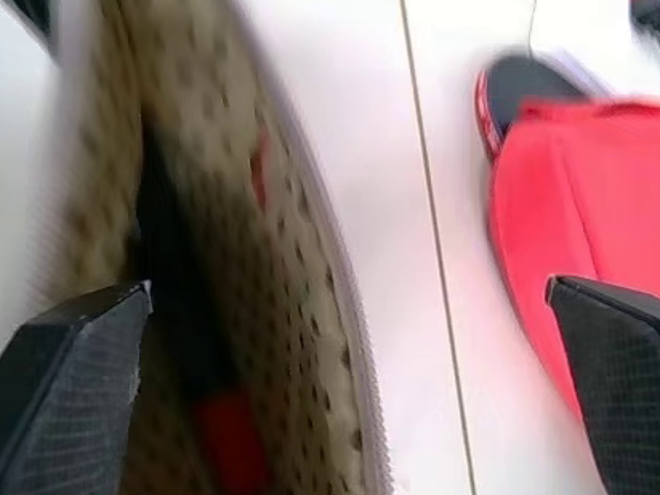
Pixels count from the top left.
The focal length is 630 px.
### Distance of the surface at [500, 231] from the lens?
Approximately 0.335 m

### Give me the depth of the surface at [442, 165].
Approximately 0.352 m

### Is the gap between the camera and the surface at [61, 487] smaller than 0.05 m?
No

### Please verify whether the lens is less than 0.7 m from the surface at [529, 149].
Yes

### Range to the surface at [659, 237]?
Approximately 0.356 m

